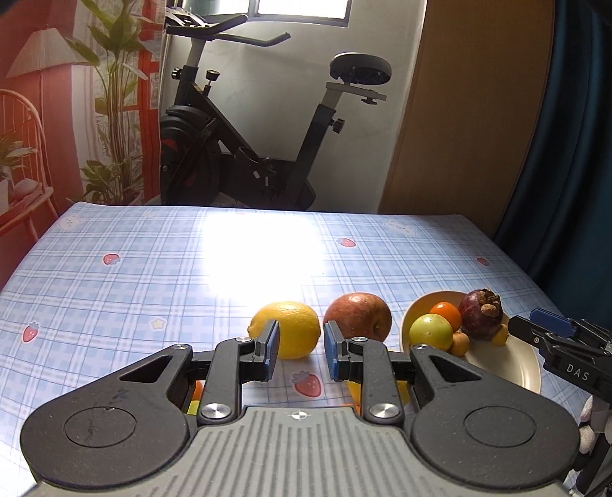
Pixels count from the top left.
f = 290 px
- proximity winner the point at [235, 378] vs the point at [222, 93]: the point at [235, 378]
- deeper of the point at [546, 289] and the point at [66, 274]: the point at [546, 289]
- range the point at [235, 378] to the point at [222, 93]: 147.6 cm
- closest to lens, the point at [417, 187] or the point at [307, 192]: the point at [417, 187]
- the point at [210, 411] z-depth: 6.2 cm
- point-to-point distance the point at [546, 289]–the point at [66, 274]: 92.1 cm
